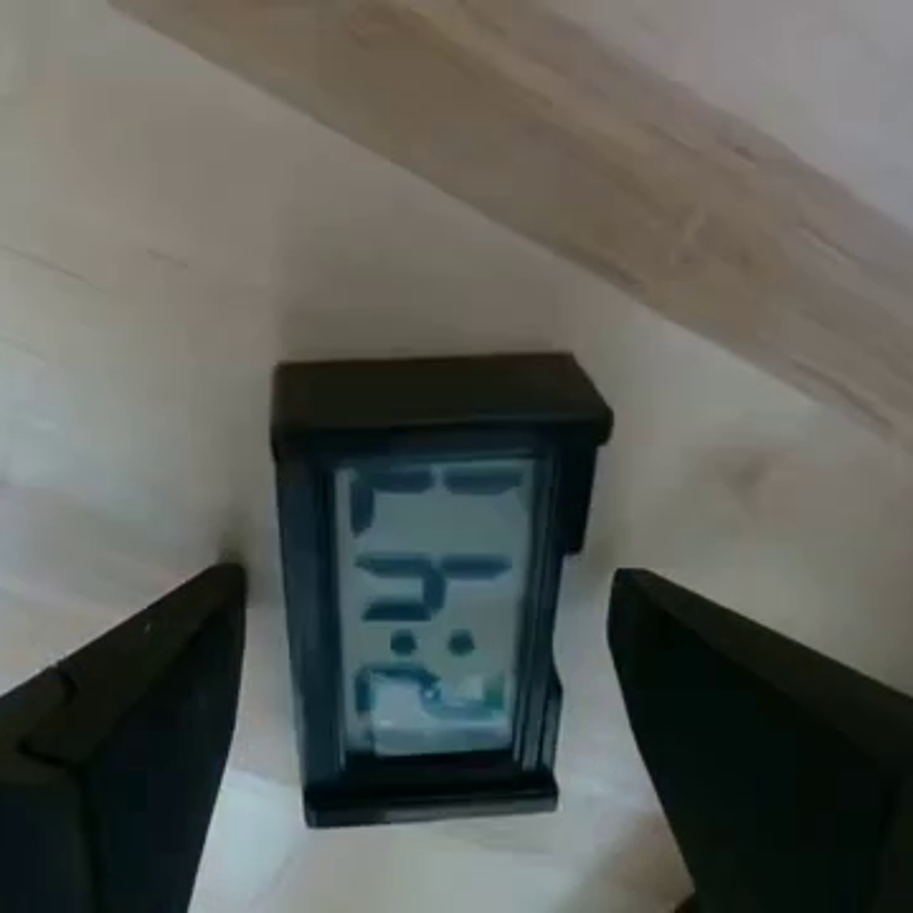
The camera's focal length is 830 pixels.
Euclidean distance to the small black digital clock at pixel (432, 597) from fingertips ... 1.0 cm
